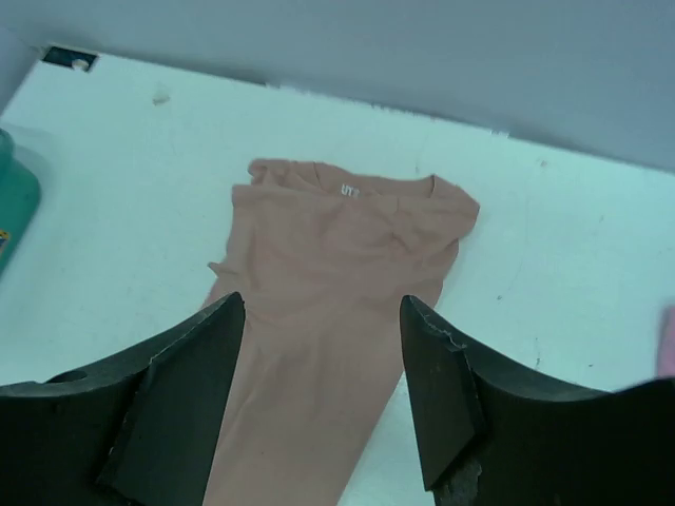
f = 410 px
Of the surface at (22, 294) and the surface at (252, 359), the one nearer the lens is the surface at (252, 359).
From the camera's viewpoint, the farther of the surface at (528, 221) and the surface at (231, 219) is the surface at (231, 219).
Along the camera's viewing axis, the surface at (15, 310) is 20 inches out.
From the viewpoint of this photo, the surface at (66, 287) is 20 inches away.
